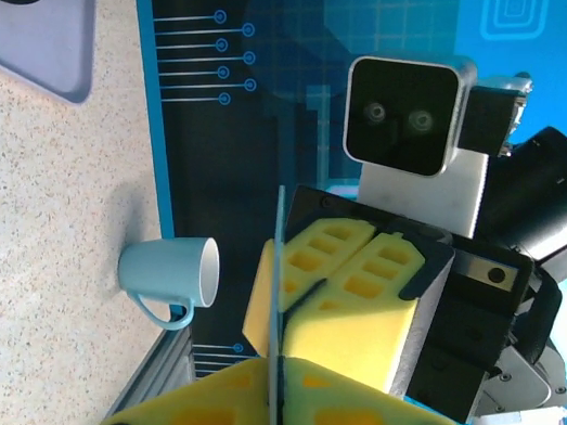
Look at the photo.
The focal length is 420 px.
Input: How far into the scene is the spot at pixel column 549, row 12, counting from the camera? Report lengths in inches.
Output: 21.7 in
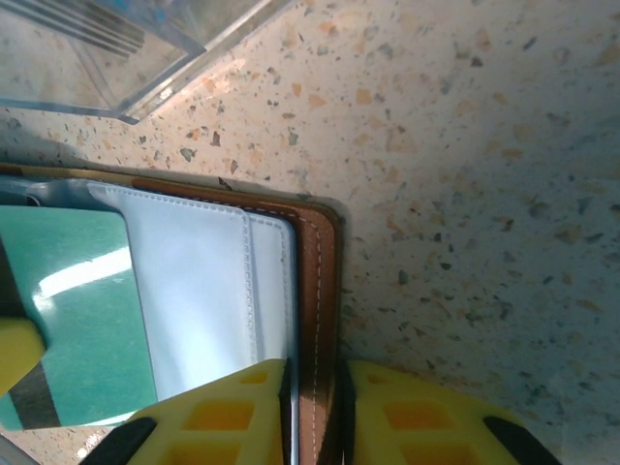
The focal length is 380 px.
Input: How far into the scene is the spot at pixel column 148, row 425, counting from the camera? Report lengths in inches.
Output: 2.4 in
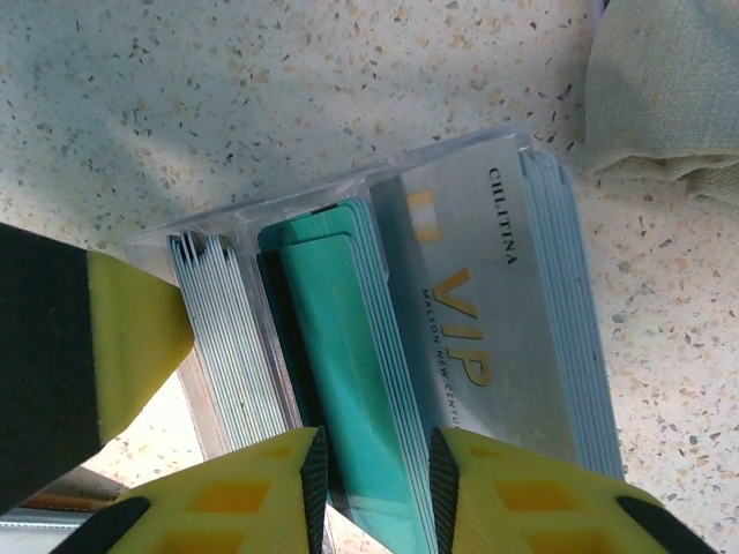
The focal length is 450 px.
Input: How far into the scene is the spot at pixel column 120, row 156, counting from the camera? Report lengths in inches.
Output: 6.3 in
